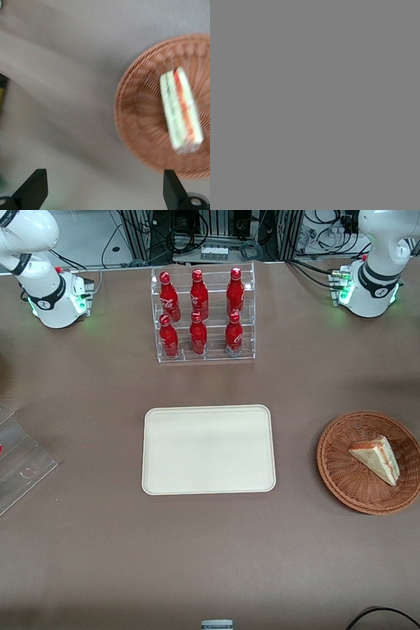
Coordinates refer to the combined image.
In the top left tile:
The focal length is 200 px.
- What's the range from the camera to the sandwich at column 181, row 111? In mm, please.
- 327 mm.
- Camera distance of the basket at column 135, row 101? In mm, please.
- 426 mm.
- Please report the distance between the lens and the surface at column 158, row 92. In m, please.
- 0.405 m.
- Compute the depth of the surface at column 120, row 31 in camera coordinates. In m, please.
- 0.405 m.
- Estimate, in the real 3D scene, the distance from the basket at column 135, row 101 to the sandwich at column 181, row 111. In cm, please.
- 11.9 cm.
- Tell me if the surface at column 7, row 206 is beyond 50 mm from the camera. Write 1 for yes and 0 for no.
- 1
